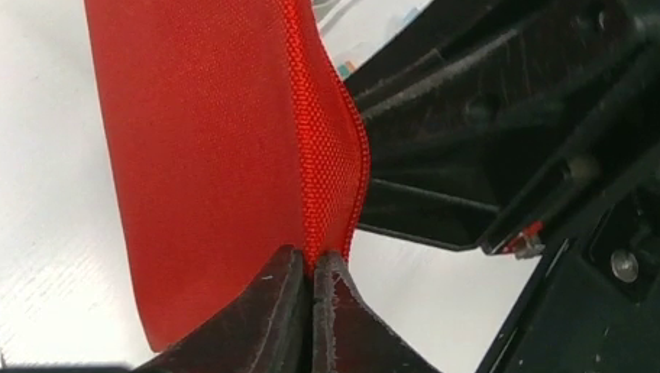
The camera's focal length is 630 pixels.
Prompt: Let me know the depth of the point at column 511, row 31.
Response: about 0.155 m

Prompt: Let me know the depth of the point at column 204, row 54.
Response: about 0.160 m

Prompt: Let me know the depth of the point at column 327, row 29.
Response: about 0.531 m

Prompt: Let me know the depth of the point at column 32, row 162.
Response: about 0.416 m

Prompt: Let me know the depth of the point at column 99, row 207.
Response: about 0.422 m

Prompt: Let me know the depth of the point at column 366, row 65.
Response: about 0.184 m

